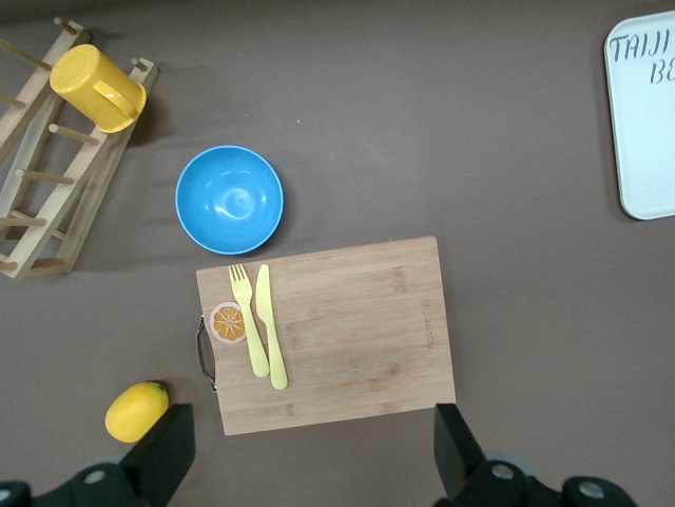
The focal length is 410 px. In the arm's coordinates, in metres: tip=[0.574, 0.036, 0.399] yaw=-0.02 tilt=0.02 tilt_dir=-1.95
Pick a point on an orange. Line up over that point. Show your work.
Orange: pixel (226, 321)
Where the gripper would land: (336, 272)
Offset right in the image ≈ -0.151 m
Offset up in the image ≈ -0.065 m
Image right, in the arm's axes = (cos(yaw), sin(yaw)) = (cos(-0.02), sin(-0.02)) = (1.000, -0.020)
Image up, in the arm's axes = (-sin(yaw), cos(yaw)) = (0.020, 1.000)
Move = offset right * image right + offset up * image up = -0.151 * (1.000, -0.020) + (-0.065) * (0.020, 1.000) = (-0.152, -0.062) m
Target = tip + move = (0.574, 0.036) + (-0.152, -0.062) = (0.422, -0.026) m
Length of the move = sqrt((-0.152)^2 + (-0.062)^2) = 0.164 m
Lined up to begin with (within 0.02 m)? 0.164 >= 0.02, so no
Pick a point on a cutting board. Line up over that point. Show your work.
Cutting board: pixel (360, 311)
Where the gripper would land: (336, 272)
Offset right in the image ≈ 0.032 m
Offset up in the image ≈ -0.053 m
Image right, in the arm's axes = (cos(yaw), sin(yaw)) = (cos(-0.02), sin(-0.02)) = (1.000, -0.020)
Image up, in the arm's axes = (-sin(yaw), cos(yaw)) = (0.020, 1.000)
Move = offset right * image right + offset up * image up = 0.032 * (1.000, -0.020) + (-0.053) * (0.020, 1.000) = (0.031, -0.054) m
Target = tip + move = (0.574, 0.036) + (0.031, -0.054) = (0.605, -0.018) m
Length of the move = sqrt(0.031^2 + (-0.054)^2) = 0.062 m
Lined up to begin with (within 0.02 m)? 0.062 >= 0.02, so no
